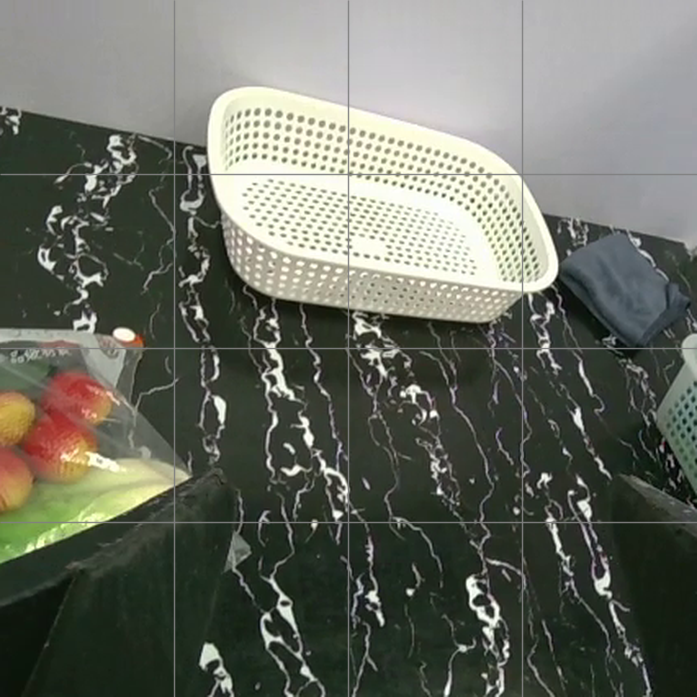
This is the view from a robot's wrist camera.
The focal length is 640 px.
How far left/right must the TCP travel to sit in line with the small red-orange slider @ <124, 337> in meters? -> left 0.241
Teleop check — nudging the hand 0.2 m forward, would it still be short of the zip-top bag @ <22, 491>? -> nope
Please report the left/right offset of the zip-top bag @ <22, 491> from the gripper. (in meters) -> left 0.213
